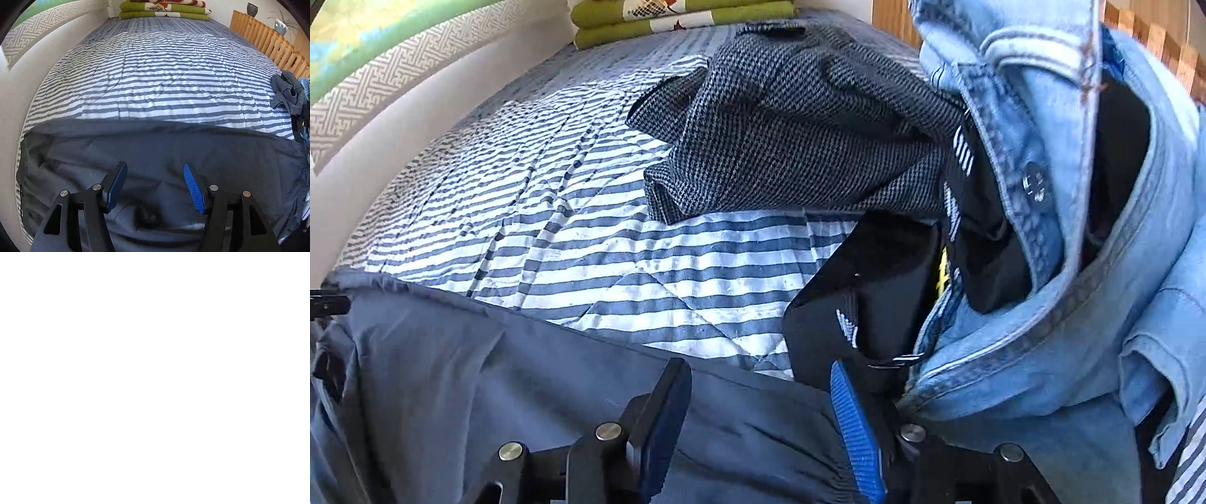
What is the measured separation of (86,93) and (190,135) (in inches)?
10.95

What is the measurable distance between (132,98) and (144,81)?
0.060m

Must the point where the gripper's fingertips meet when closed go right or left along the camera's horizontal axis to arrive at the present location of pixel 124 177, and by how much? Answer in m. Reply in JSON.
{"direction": "left", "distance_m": 0.028}

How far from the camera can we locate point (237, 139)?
203mm

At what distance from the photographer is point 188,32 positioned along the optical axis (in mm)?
473

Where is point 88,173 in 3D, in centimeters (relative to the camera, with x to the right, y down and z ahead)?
(-12.2, 7.9, 18.3)

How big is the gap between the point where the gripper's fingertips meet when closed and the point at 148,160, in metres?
0.066

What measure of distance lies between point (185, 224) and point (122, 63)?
1.425 ft

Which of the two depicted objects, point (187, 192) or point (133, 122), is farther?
point (133, 122)

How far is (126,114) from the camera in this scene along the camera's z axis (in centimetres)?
24.2

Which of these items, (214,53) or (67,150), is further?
(214,53)

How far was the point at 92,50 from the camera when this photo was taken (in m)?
0.407

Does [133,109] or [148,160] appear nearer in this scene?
[148,160]

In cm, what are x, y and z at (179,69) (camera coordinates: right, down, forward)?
(7.0, -17.6, 30.3)

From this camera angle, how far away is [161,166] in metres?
0.188

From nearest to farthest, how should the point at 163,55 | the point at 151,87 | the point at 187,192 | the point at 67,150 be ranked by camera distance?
the point at 187,192 → the point at 67,150 → the point at 151,87 → the point at 163,55

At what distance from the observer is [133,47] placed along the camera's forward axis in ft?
1.247

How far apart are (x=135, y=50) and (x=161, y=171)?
414 millimetres

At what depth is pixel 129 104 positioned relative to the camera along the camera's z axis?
0.825 feet

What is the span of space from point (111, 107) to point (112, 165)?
0.129 m

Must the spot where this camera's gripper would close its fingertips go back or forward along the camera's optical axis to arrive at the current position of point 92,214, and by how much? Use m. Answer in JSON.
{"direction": "back", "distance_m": 0.085}

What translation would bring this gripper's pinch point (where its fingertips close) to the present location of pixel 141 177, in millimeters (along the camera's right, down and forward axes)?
(-22, 41, 50)

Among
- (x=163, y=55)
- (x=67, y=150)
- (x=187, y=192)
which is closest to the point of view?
(x=187, y=192)

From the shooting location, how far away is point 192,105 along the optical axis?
0.797ft

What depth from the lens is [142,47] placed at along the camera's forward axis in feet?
1.221

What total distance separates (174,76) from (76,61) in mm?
432

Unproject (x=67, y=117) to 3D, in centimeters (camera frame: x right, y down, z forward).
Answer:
(-22.6, -3.3, 24.3)
